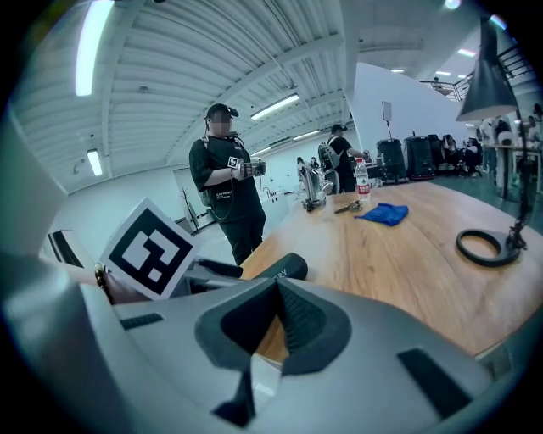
Prompt: distance camera the case at (286, 267)
[A] 2.7 ft
[B] 0.8 ft
[C] 5.0 ft
[D] 1.4 ft
Response: [B] 0.8 ft

Prompt: which is nearer, pixel (282, 286) or pixel (272, 113)
[A] pixel (272, 113)
[B] pixel (282, 286)
Response: [B] pixel (282, 286)

Prompt: Pixel (180, 136) — depth?
[A] 8.7 ft
[B] 4.0 ft
Response: [A] 8.7 ft

Prompt: what is distance of pixel (236, 229) to the camera
[A] 2.9 ft
[B] 4.6 ft
Response: [A] 2.9 ft

Prompt: how much deeper in the frame is pixel (275, 113) than pixel (355, 110)
[A] 3.5 ft
[B] 2.2 ft
Response: [A] 3.5 ft

Prompt: Let me check the distance from the case at (286, 267) to pixel (272, 113).
[A] 14.0 ft
[B] 9.6 ft
Response: [A] 14.0 ft

Prompt: What is the direct line distance between pixel (180, 136) and pixel (282, 286)?
[A] 13.8 ft
[B] 9.6 ft
Response: [A] 13.8 ft

Prompt: What is the direct line distance between pixel (236, 229) and pixel (275, 113)?
[A] 12.9 ft
[B] 25.4 ft
Response: [A] 12.9 ft

